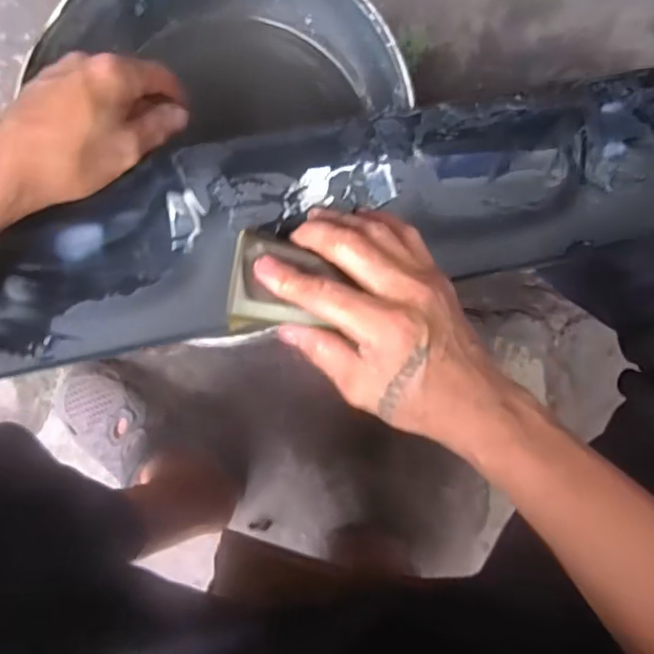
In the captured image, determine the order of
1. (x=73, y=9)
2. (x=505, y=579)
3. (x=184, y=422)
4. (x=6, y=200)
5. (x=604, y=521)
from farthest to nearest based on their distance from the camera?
1. (x=184, y=422)
2. (x=505, y=579)
3. (x=73, y=9)
4. (x=604, y=521)
5. (x=6, y=200)

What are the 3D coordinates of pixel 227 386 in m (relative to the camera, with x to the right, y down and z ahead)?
(-0.132, 0.072, 0.732)

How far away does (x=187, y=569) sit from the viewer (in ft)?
2.541

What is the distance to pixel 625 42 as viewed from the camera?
0.725m

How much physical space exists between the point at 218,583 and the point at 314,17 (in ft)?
1.772

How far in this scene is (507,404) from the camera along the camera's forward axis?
34.0 cm

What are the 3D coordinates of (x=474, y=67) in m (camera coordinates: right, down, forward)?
(0.204, -0.368, 0.767)

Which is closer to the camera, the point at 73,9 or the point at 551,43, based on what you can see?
the point at 73,9

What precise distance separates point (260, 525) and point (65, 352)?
46.8cm

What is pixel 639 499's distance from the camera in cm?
34.2

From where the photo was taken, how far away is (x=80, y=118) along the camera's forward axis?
28.0cm

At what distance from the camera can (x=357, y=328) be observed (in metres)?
0.311

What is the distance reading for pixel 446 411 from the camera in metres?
0.329

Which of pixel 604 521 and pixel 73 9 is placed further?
pixel 73 9

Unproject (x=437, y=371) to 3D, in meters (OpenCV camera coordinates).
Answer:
(0.057, 0.021, 0.318)

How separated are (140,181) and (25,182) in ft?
0.258

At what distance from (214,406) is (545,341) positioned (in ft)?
1.422

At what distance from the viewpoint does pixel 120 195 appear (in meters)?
0.332

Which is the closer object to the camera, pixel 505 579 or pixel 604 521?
pixel 604 521

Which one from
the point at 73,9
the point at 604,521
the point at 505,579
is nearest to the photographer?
the point at 604,521

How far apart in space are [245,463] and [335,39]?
522mm

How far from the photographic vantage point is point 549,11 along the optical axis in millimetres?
738

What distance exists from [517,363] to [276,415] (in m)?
0.316
